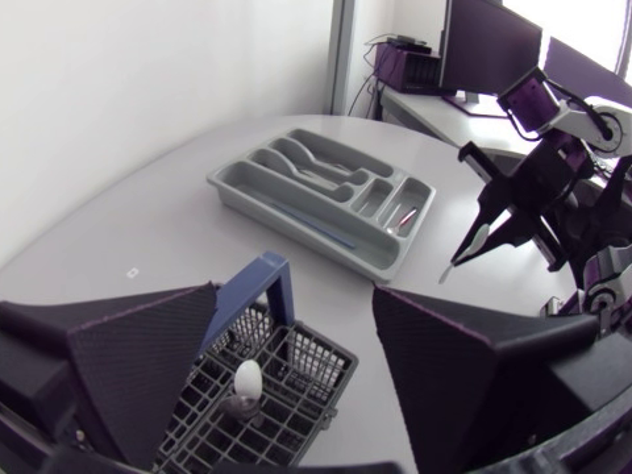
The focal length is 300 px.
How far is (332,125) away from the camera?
84.4cm

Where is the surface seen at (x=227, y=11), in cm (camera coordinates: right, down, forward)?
(-23.6, -60.2, 60.7)

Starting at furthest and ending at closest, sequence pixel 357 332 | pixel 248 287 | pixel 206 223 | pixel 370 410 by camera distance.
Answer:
pixel 206 223
pixel 357 332
pixel 370 410
pixel 248 287

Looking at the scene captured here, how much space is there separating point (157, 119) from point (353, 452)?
2.483ft

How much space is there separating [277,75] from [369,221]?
0.745 metres

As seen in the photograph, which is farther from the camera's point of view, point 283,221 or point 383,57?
point 383,57

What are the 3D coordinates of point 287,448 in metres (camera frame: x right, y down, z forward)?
(-0.018, 0.147, 0.169)

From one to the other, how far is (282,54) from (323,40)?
0.290 m

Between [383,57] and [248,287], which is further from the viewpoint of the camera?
[383,57]

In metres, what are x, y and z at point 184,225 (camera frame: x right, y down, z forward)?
(-0.230, -0.017, 0.489)

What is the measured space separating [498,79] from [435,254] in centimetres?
111.8

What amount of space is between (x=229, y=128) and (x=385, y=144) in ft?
1.448

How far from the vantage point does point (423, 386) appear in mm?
64

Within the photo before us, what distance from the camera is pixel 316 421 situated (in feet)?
0.614

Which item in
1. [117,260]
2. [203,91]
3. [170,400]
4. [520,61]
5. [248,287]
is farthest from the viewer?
[520,61]

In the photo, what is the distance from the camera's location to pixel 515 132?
105.2 cm

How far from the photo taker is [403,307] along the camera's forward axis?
0.081 metres

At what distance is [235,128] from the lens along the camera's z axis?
0.790 meters

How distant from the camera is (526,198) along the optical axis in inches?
9.15

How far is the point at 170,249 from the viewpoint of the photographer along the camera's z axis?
1.469 feet

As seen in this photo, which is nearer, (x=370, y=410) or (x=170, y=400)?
(x=170, y=400)

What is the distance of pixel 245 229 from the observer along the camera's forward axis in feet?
1.625

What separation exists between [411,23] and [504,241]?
6.801 ft
